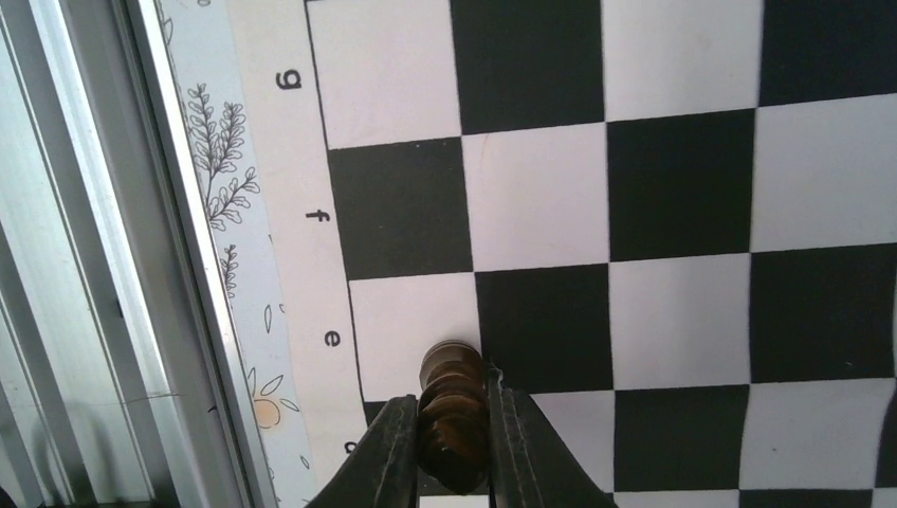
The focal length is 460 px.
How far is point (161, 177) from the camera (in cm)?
13.5
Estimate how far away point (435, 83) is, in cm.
11.7
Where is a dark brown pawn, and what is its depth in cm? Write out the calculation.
Location: (453, 407)
Opposite edges: (419, 417), (488, 417)
Size in the image = 488 - 419 = 69 px
True size ≈ 1.3 cm
Distance from the camera = focal length · true size / size in the image = 460 · 1.3 / 69 = 8.7 cm
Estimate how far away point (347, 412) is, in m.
0.141
